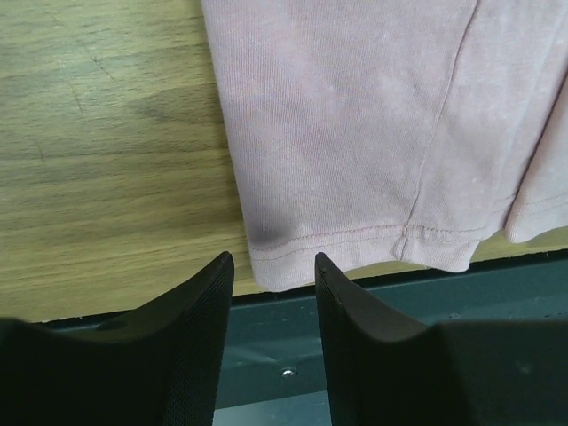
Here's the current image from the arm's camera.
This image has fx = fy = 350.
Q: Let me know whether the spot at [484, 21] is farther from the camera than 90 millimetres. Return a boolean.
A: true
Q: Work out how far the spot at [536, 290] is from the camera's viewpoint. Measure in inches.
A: 9.6
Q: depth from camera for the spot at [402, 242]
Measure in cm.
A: 18.0
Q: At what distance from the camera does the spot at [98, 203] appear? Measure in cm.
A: 14.0
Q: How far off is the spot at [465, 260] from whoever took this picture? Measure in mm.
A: 176
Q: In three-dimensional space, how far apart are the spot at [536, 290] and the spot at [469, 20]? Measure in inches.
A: 8.2
